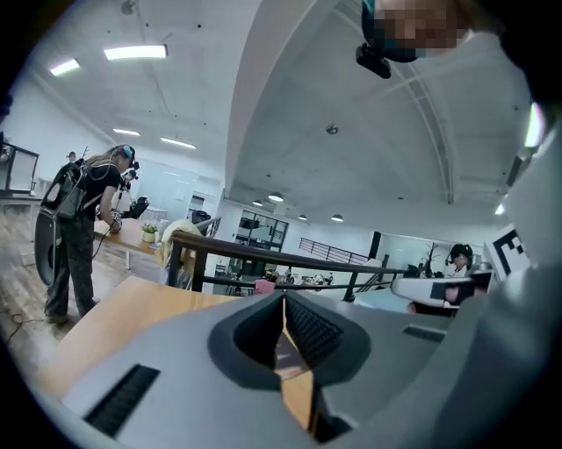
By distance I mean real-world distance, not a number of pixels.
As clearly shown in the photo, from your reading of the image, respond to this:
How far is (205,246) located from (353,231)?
7.287m

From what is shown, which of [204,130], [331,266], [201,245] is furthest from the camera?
[204,130]

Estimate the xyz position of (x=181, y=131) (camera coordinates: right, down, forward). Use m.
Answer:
(-3.849, -3.624, 3.677)

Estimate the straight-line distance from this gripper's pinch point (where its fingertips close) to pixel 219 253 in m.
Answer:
0.697

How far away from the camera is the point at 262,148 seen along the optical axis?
392.9 cm

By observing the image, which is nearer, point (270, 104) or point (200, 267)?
point (200, 267)

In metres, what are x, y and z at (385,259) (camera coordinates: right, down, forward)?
(4.396, 1.433, 4.654)

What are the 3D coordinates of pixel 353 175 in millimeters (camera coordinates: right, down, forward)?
(2447, -1703, 4045)

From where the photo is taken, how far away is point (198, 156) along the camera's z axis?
15.605 feet

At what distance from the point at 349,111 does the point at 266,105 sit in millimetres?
1780

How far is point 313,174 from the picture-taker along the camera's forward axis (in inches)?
185.05

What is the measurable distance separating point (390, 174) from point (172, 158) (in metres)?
7.894

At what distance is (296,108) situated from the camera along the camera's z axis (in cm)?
226.8

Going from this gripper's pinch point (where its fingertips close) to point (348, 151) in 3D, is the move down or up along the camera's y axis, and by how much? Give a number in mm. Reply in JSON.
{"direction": "up", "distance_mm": 2073}

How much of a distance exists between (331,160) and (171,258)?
437.0 cm

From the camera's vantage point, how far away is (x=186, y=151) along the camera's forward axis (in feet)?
14.154

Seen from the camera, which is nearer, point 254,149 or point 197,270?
point 197,270

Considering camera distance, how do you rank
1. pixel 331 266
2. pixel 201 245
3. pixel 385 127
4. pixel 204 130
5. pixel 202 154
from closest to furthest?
pixel 201 245 → pixel 331 266 → pixel 385 127 → pixel 204 130 → pixel 202 154

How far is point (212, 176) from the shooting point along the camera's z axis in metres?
4.966

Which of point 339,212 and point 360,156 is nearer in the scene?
point 360,156

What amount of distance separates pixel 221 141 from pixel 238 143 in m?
3.580

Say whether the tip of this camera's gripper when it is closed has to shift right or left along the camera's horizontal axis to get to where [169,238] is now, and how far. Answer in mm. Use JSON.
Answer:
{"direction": "left", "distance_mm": 618}

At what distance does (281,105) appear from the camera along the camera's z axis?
2274 millimetres

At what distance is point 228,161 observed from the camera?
2456mm

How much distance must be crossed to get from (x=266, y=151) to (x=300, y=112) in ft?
6.210

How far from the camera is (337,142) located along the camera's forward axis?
2914mm

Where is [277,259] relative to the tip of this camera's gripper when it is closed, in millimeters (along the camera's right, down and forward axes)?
(-34, 166, 729)
